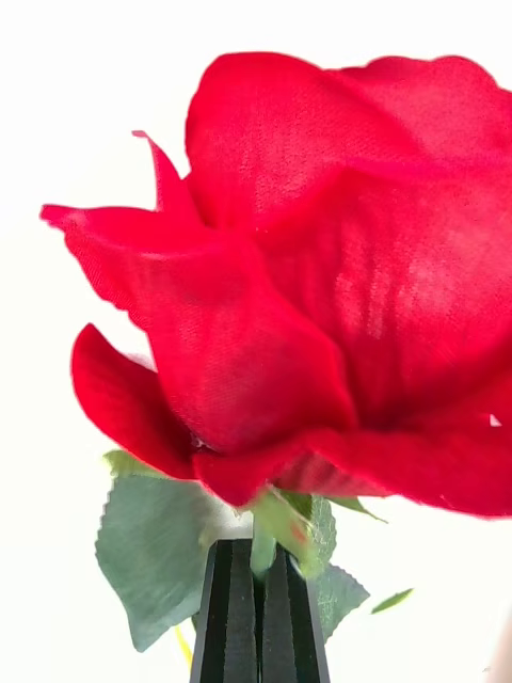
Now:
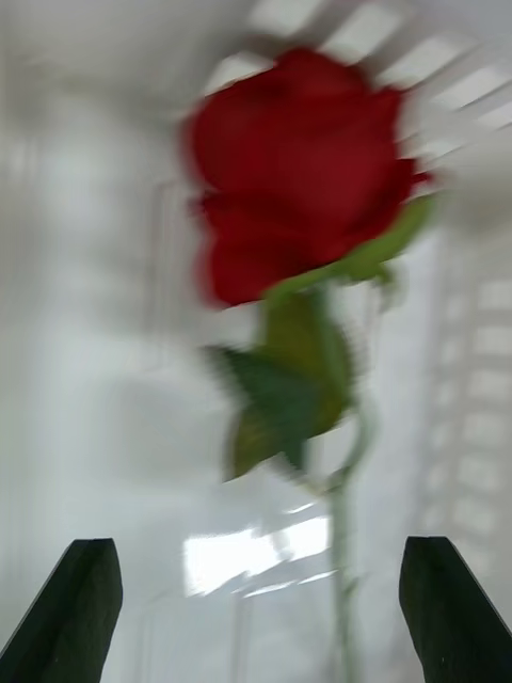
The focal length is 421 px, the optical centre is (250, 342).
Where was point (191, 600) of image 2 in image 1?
out of view
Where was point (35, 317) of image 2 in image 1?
out of view
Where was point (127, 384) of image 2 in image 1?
out of view
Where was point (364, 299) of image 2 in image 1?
out of view
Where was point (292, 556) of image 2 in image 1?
out of view
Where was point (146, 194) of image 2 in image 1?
out of view
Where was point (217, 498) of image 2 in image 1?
out of view
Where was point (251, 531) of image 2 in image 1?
out of view
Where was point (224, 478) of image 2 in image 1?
out of view
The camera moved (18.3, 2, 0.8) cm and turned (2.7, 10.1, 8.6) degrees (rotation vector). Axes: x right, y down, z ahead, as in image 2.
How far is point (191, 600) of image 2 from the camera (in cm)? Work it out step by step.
In image 1: out of view, so can't triangulate
Depth by eye ≈ 18.8 cm
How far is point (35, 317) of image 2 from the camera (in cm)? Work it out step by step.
In image 1: out of view, so can't triangulate
Depth by eye ≈ 15.2 cm
